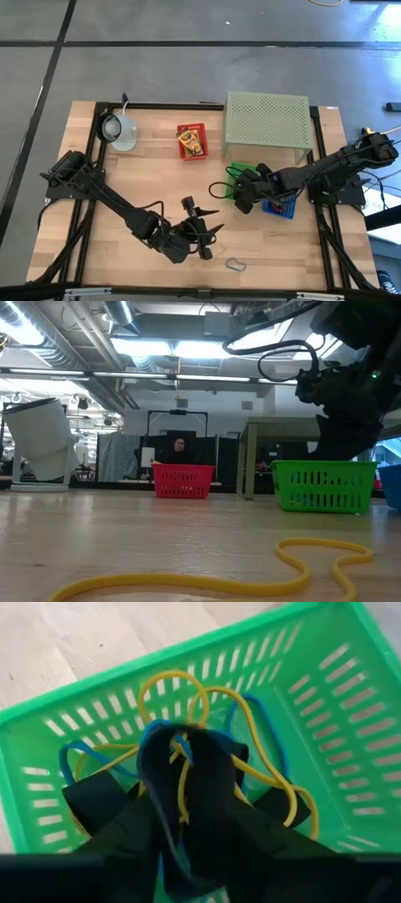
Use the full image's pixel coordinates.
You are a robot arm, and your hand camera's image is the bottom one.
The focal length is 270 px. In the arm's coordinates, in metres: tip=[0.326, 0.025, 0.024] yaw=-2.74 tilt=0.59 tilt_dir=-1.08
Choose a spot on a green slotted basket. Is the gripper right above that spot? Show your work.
Green slotted basket: at (338, 711)
Where the gripper would land: (188, 798)
Gap right in the picture ≈ 0.071 m
Gap up in the picture ≈ 0.040 m
Picture right, in the arm's axes = (cos(yaw), sin(yaw)) = (cos(-2.74), sin(-2.74)) = (-0.920, -0.391)
Picture up, in the arm's axes = (-sin(yaw), cos(yaw)) = (0.391, -0.920)
Move = gap right × picture right + gap up × picture up = 0.071 × (-0.920, -0.391) + 0.040 × (0.391, -0.920) = (-0.050, -0.065) m
Target = tip + move = (0.326, 0.025) + (-0.050, -0.065) = (0.276, -0.040) m
Distance to move = √((-0.050)² + (-0.065)²) = 0.082 m
Lined up (within 0.02 m)? 0.082 ≥ 0.02, so no
